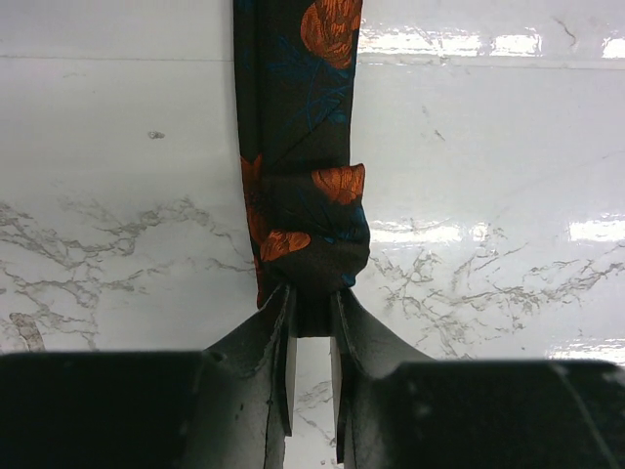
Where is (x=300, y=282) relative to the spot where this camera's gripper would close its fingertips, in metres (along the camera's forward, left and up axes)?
(-0.016, 0.005, 0.002)

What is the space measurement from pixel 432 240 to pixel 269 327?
0.096m

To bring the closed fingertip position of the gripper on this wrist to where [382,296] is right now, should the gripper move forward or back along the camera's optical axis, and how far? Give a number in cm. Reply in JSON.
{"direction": "forward", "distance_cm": 2.2}

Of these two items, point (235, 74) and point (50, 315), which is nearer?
point (235, 74)

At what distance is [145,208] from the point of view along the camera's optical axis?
15.4 cm

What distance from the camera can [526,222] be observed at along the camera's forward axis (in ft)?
0.544

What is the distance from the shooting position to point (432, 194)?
0.160 m

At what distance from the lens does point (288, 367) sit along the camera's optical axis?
3.85 inches

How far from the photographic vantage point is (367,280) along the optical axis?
0.168m

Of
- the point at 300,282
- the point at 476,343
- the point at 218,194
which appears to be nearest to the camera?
the point at 300,282

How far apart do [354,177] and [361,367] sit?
0.080m

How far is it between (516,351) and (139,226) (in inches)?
7.10

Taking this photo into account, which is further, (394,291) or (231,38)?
(394,291)

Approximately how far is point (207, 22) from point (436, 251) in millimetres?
128

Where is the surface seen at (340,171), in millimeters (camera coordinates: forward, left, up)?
(133, -8, 22)

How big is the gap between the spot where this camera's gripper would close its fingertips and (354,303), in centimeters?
4.0

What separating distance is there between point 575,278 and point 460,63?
111 mm

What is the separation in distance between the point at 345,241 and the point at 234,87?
2.82 inches

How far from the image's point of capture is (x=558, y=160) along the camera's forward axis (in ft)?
0.523

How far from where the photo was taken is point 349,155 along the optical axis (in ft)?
0.485

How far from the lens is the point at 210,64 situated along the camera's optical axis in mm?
142

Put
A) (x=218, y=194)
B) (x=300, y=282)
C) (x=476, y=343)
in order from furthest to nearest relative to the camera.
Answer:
(x=476, y=343) > (x=218, y=194) > (x=300, y=282)

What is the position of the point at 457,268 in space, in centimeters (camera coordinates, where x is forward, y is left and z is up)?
(16.9, -6.2, -1.4)

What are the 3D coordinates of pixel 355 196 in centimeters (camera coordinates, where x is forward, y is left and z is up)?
(13.7, -1.3, 1.4)

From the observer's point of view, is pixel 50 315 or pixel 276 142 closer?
pixel 276 142

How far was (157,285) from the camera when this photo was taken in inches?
6.43

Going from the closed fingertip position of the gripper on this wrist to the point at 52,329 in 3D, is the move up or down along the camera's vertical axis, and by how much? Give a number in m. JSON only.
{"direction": "down", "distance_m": 0.022}
